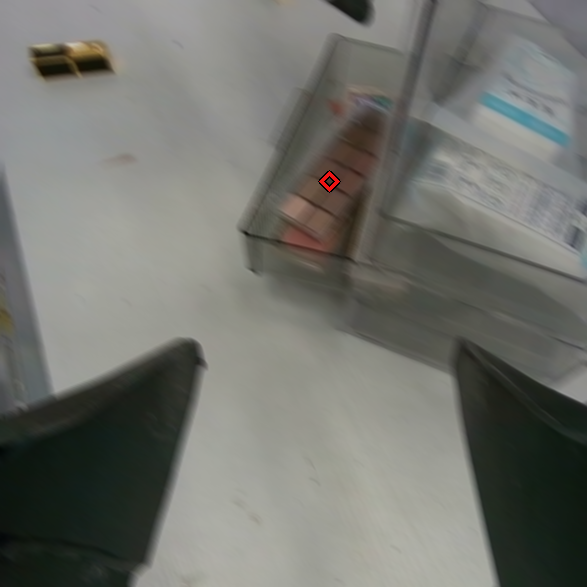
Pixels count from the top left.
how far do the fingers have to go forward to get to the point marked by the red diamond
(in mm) Approximately 231 millimetres.
